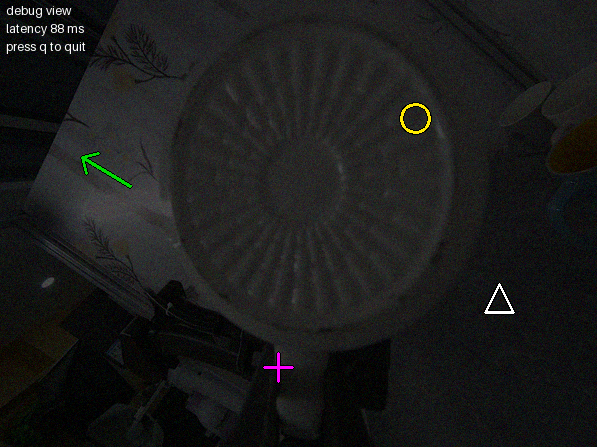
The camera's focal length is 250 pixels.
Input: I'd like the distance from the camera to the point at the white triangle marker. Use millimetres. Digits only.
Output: 373
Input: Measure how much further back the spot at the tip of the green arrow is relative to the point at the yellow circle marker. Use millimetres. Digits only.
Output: 633
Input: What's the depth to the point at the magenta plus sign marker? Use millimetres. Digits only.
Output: 74
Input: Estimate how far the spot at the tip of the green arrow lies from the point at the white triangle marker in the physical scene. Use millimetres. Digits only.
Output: 989
